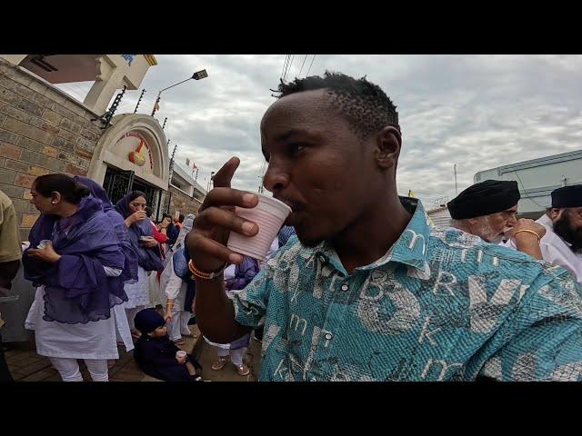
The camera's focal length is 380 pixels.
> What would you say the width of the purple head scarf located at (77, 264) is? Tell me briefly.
Roughly 0.72 metres.
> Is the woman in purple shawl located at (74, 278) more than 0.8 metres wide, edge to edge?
No.
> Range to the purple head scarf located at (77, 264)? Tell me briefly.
Close to 2.15 metres.
